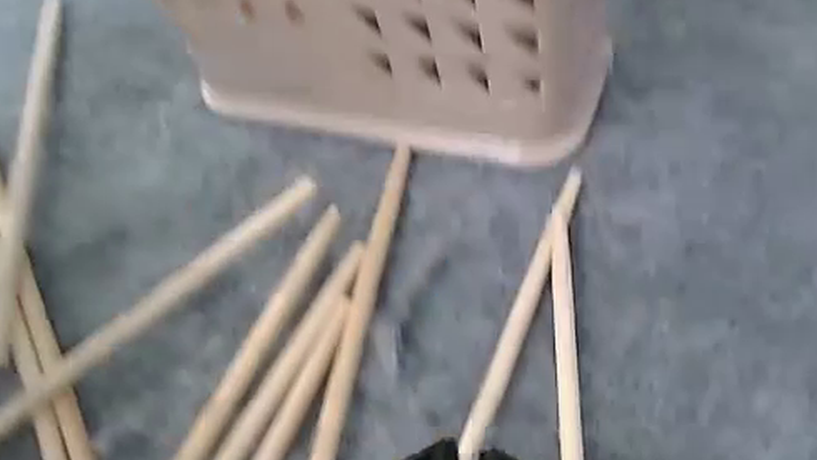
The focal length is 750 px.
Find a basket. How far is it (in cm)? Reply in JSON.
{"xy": [382, 19], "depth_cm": 21.9}
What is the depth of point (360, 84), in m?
0.25
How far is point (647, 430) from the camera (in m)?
0.20
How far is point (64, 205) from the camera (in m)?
0.26
